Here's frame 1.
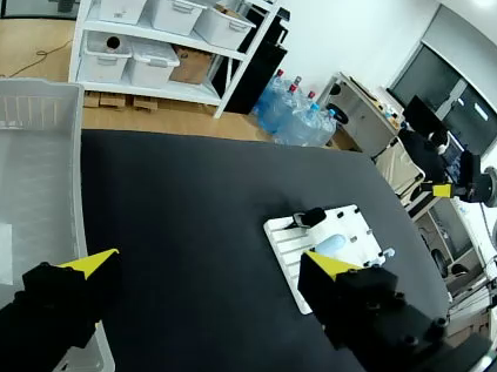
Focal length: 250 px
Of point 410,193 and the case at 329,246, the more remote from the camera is point 410,193.
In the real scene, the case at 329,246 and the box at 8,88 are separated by 51.0 cm, point to point.
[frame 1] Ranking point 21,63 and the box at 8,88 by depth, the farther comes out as point 21,63.
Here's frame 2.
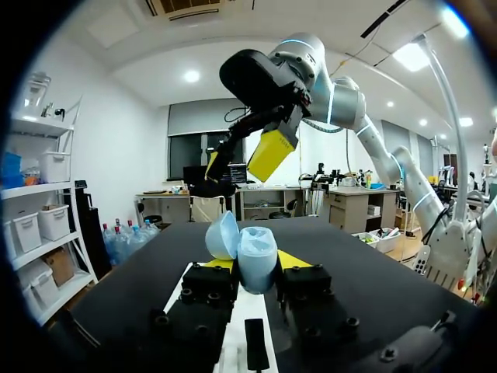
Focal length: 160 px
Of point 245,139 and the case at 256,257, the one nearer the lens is the case at 256,257.
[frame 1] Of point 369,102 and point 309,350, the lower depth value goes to point 309,350.
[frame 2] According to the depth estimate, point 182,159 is 292.9 cm from the camera.
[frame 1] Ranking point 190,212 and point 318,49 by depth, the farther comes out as point 318,49.
